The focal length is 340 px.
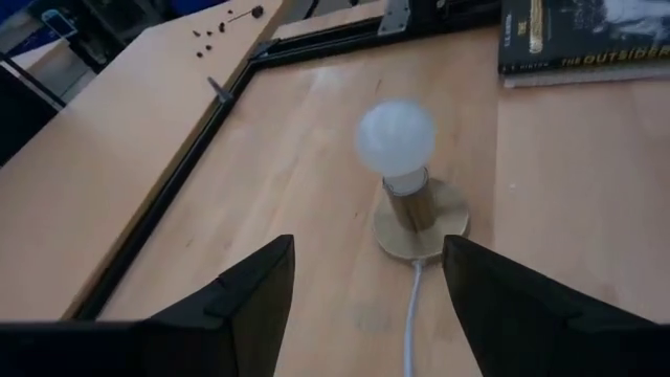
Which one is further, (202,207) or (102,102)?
(102,102)

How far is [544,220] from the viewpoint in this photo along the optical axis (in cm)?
32.1

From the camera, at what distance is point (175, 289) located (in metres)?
0.433

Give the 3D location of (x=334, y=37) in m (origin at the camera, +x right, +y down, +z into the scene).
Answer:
(-0.006, -0.299, 0.657)

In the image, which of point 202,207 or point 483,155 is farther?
point 202,207

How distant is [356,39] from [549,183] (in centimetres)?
42.2

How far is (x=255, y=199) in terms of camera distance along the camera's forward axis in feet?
1.581

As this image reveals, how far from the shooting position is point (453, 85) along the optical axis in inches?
18.77

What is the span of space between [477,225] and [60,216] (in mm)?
738

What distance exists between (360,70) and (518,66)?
10.19 inches

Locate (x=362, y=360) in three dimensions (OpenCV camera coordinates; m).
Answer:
(0.022, 0.151, 0.301)

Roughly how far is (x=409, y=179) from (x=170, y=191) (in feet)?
1.415

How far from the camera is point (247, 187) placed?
501 mm

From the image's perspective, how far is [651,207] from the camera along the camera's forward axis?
11.62 inches

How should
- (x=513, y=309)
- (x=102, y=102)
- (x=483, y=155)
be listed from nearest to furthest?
(x=513, y=309) < (x=483, y=155) < (x=102, y=102)

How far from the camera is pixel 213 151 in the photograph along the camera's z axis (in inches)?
23.48

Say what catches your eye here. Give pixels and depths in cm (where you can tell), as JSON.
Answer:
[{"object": "cord", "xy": [409, 325]}, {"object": "book", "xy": [586, 39], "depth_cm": 39.0}, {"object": "lightbulb", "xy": [395, 140], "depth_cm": 24.1}]

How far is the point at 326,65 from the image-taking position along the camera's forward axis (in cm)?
63.8
